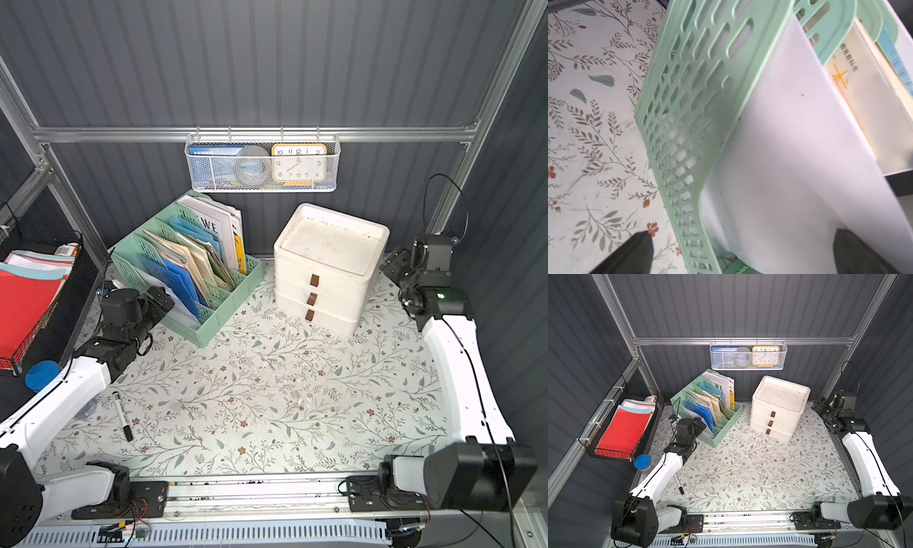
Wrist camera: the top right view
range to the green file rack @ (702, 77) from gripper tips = 10 cm
